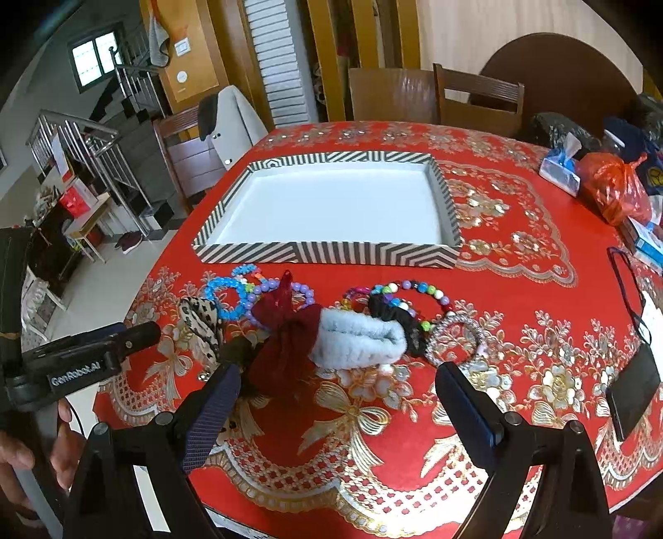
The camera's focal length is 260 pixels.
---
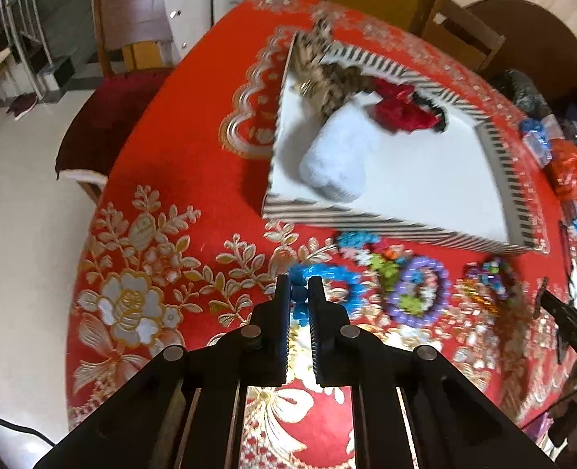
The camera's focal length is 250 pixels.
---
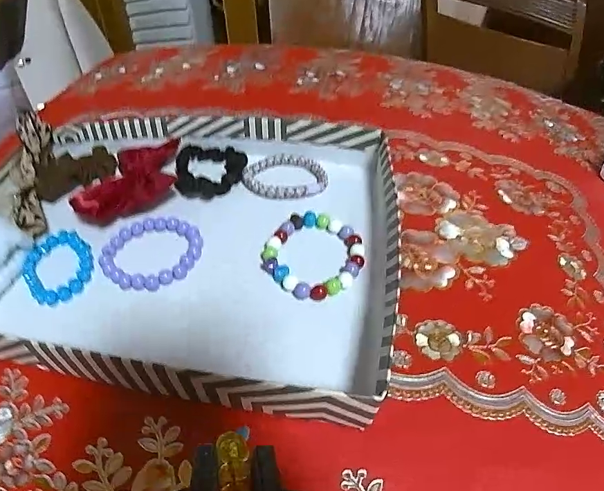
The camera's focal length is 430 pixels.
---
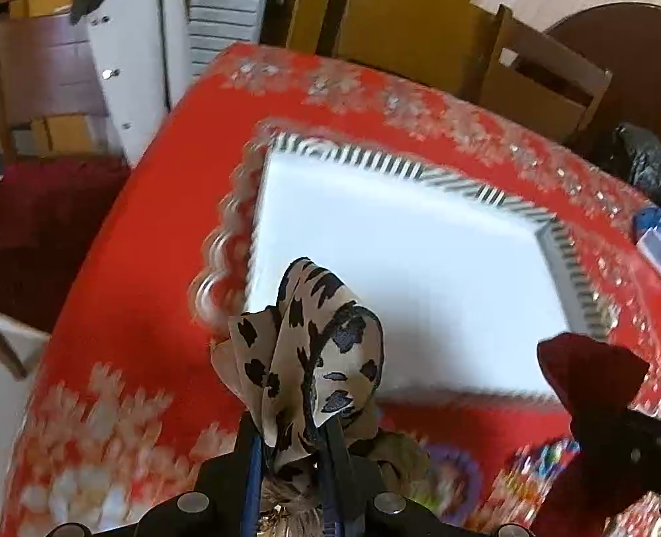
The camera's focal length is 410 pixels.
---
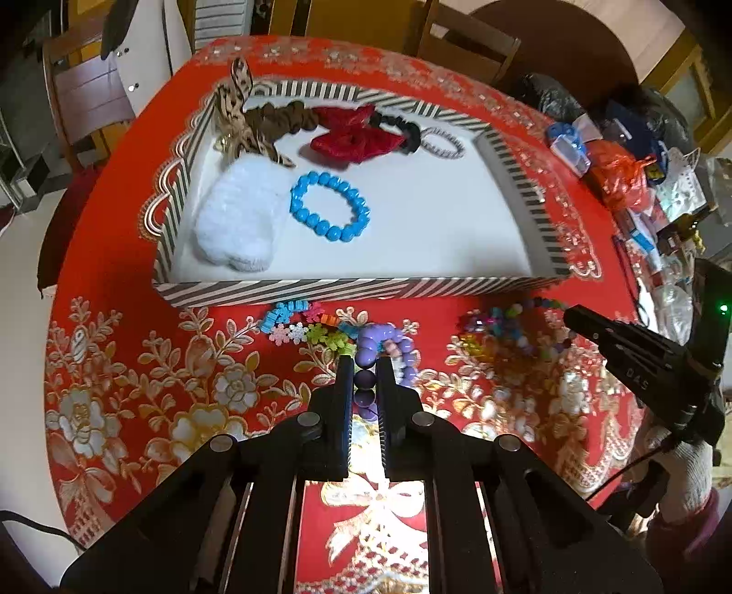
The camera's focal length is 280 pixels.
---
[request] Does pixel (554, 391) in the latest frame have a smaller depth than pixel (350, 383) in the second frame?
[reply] no
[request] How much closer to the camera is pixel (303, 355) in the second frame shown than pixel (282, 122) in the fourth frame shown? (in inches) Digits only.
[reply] 11.3
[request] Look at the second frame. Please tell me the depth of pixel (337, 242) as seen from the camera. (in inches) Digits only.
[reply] 7.2
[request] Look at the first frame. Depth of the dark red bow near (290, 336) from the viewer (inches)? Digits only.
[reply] 7.4
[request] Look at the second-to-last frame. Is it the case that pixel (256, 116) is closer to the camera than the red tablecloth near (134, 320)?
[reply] no
